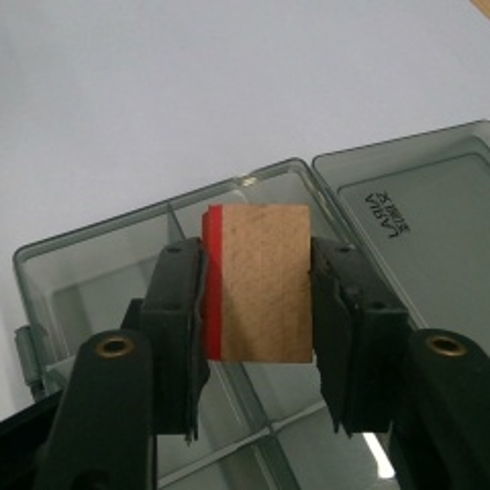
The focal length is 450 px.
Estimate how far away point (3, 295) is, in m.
0.205
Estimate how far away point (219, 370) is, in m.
0.194
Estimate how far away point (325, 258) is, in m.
0.084
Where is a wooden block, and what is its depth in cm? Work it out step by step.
Position in the image: (256, 235)
Edge pixels: (255, 204), (258, 359)
Apparent size = sqrt((258 - 255)^2 + (359 - 204)^2) = 155 px
Physical size: about 2.9 cm
Depth = focal length * physical size / apparent size = 450 * 2.9 / 155 = 8.4 cm
